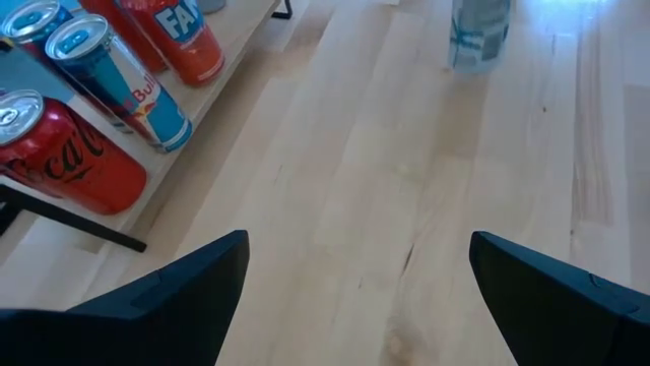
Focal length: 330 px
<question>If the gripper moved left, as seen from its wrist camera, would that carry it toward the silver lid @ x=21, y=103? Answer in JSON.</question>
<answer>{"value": "yes"}</answer>
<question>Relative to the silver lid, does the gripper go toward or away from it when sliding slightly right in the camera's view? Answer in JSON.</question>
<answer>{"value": "away from"}</answer>
